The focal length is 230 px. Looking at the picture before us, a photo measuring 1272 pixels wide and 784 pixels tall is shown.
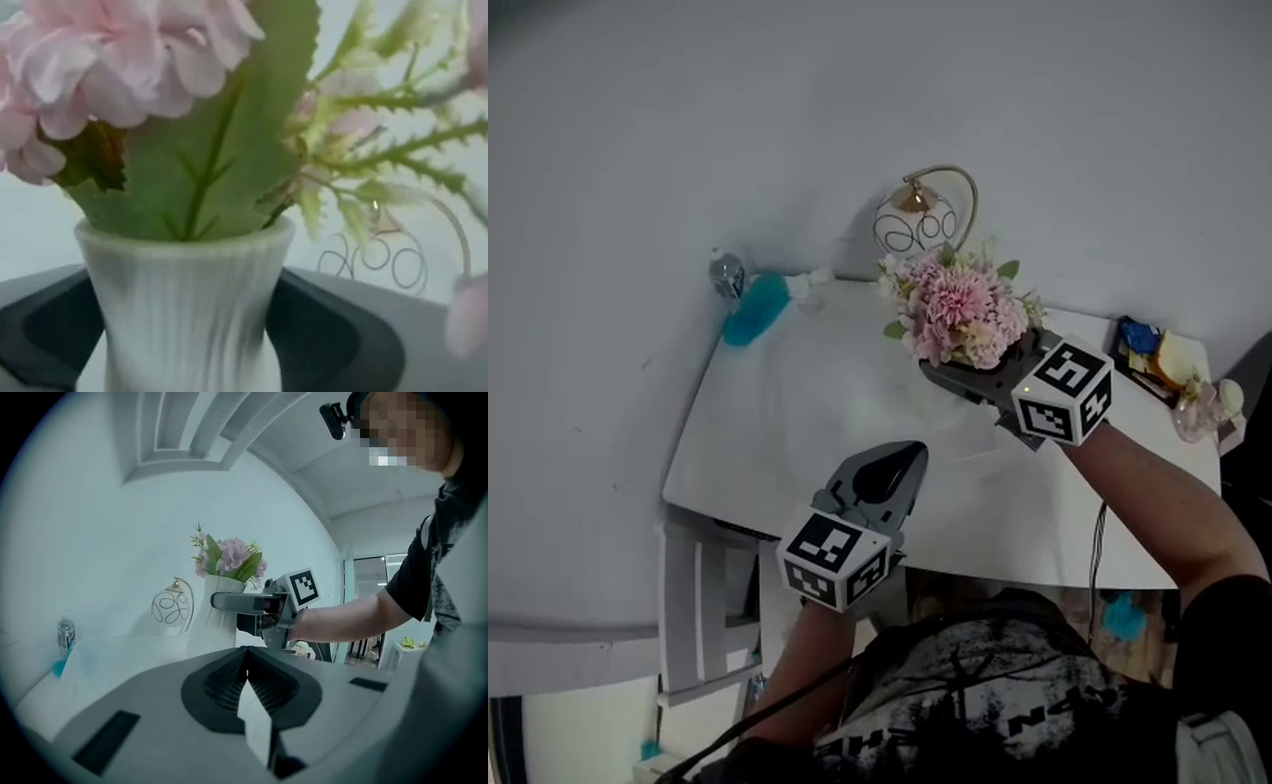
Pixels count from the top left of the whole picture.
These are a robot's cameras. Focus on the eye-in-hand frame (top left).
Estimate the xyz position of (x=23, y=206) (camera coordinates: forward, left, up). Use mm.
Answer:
(427, 569, -52)

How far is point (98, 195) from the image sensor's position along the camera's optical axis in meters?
0.054

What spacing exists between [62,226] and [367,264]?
0.645 m

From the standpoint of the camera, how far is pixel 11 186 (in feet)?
1.335

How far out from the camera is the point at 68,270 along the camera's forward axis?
0.221 feet

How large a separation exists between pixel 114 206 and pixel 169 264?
2.2 centimetres

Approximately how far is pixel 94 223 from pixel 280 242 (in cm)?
5.7

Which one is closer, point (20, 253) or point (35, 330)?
point (35, 330)

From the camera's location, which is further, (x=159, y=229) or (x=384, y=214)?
(x=384, y=214)

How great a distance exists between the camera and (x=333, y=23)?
1.424 ft

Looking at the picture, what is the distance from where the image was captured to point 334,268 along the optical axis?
0.848 ft

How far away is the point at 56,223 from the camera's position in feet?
1.556

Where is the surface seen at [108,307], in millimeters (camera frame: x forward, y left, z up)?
(64, 42, -39)

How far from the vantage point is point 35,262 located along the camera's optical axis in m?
0.447

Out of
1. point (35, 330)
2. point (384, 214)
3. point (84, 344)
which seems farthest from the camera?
point (384, 214)

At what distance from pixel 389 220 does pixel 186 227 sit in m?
0.264

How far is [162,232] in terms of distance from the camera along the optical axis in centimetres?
6.1

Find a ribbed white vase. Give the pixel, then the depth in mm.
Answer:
(186, 366), 68 mm
